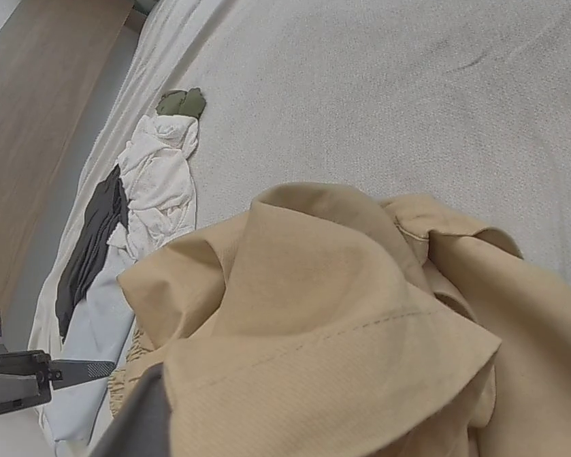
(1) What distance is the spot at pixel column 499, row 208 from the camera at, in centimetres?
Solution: about 17.5 centimetres
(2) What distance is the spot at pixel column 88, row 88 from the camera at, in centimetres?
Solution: about 97.7 centimetres
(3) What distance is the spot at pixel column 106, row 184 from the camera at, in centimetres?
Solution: about 59.3 centimetres
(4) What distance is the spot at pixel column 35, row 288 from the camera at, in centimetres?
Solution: about 80.6 centimetres
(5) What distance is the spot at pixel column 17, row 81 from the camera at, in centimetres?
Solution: about 81.4 centimetres
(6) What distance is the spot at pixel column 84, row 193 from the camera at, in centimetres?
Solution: about 84.2 centimetres
